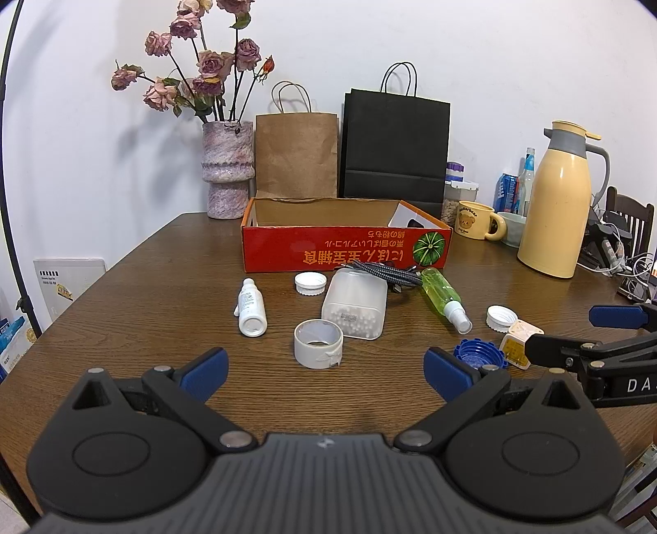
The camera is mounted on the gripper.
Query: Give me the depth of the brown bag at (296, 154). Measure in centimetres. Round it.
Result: 71 cm
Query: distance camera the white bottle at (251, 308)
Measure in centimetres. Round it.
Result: 30 cm
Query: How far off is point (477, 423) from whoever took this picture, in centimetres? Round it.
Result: 6 cm
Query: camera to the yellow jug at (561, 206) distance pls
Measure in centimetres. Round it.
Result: 45 cm
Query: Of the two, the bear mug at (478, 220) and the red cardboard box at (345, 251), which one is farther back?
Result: the bear mug
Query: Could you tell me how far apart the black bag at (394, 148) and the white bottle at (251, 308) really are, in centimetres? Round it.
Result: 55 cm
